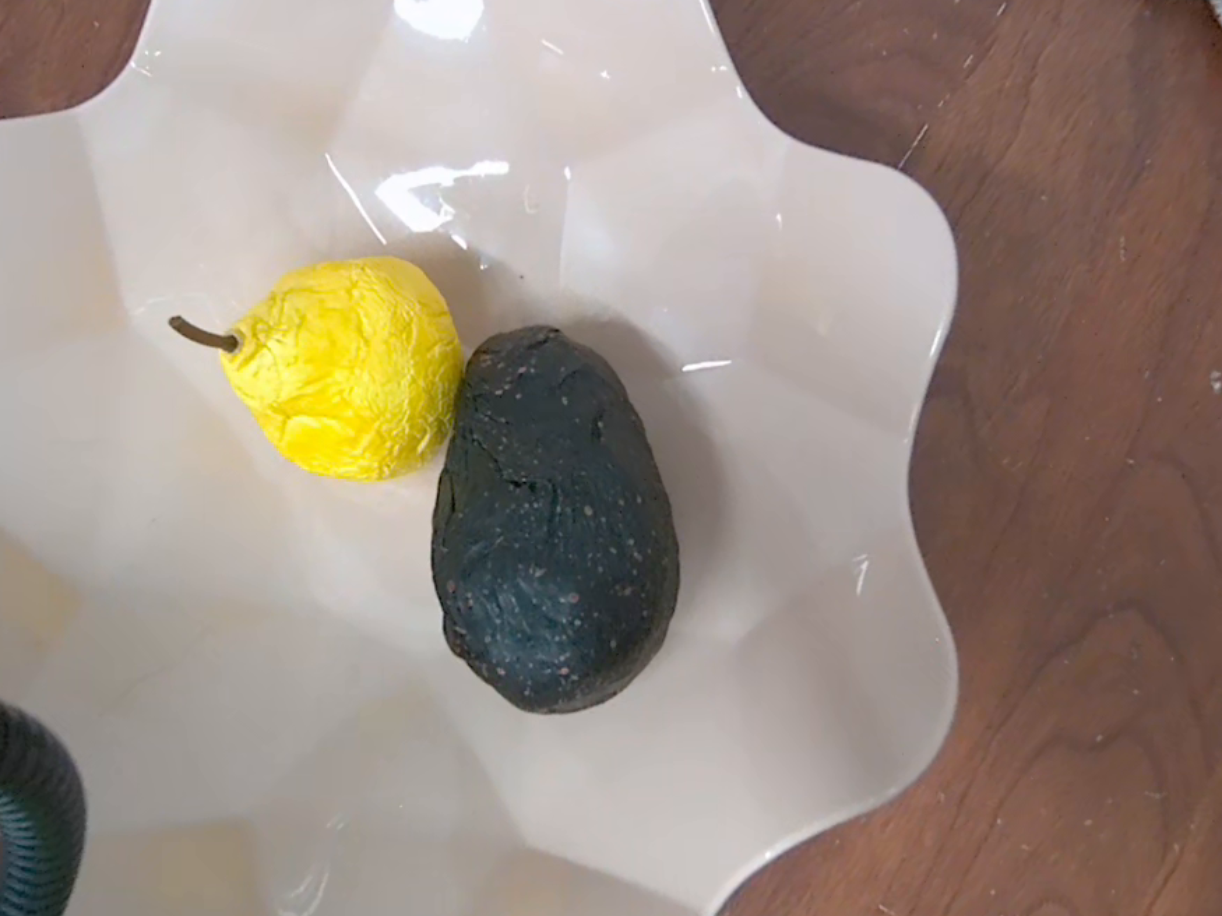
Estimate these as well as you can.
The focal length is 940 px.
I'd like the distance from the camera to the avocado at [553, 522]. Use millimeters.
Its depth is about 201 millimeters.
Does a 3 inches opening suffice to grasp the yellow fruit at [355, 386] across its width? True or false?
true
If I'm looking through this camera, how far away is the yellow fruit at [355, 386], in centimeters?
It's about 22.2 centimeters away.
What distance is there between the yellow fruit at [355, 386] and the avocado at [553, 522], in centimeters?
Close to 5.9 centimeters.
